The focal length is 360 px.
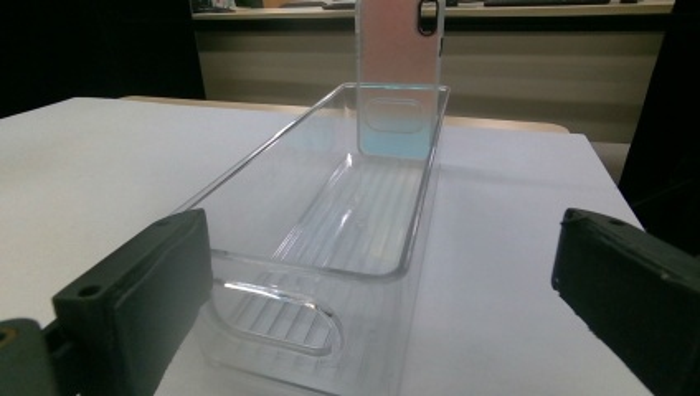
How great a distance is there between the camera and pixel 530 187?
30.3cm

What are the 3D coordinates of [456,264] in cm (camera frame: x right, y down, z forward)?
(6.7, 4.2, 22.6)

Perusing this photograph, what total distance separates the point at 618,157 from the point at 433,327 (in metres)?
1.734

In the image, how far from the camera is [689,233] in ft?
3.722

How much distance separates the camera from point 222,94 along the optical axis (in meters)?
1.750

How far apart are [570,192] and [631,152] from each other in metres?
1.057

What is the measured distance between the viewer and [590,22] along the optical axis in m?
0.933

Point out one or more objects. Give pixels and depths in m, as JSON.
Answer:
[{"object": "tray", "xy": [273, 322], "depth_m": 0.192}, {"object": "phone case", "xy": [400, 75], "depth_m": 0.317}]

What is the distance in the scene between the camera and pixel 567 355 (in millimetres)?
169

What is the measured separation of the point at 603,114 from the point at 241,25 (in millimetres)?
1394

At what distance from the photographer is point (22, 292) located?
221mm

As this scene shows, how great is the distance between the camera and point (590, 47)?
1.291 m

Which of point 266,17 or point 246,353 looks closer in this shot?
point 246,353

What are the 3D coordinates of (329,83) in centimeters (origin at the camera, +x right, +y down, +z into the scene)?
(-8.9, -50.5, 158.7)

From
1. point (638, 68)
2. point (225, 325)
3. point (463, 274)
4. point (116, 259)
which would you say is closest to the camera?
point (116, 259)

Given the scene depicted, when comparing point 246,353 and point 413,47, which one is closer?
point 246,353

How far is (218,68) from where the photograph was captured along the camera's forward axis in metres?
1.679
